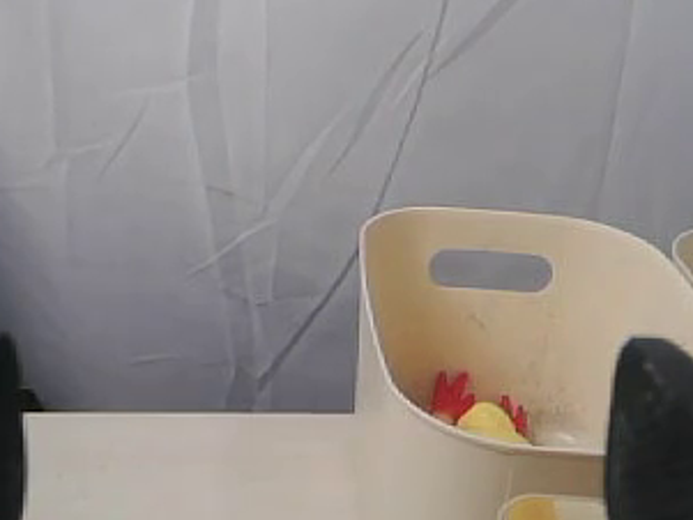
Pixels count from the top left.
Question: I'm trying to figure out if the surface at (401, 173) or the surface at (689, 295) is closer to the camera. Which?
Answer: the surface at (689, 295)

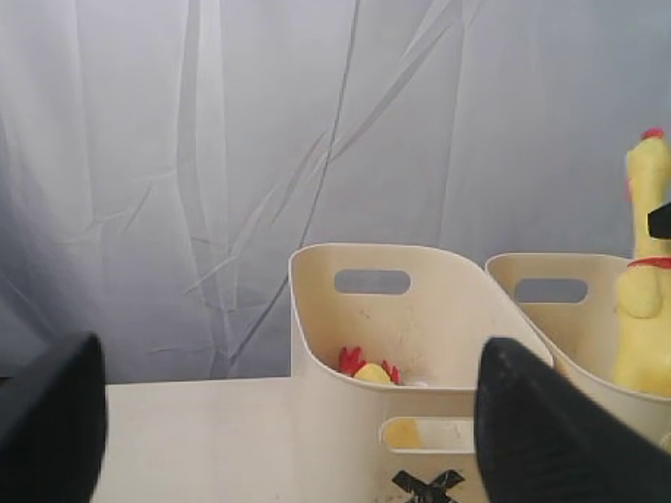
Question: I'm trying to figure out if the surface at (370, 220) or the surface at (401, 271) is closer to the camera. Which?
Answer: the surface at (401, 271)

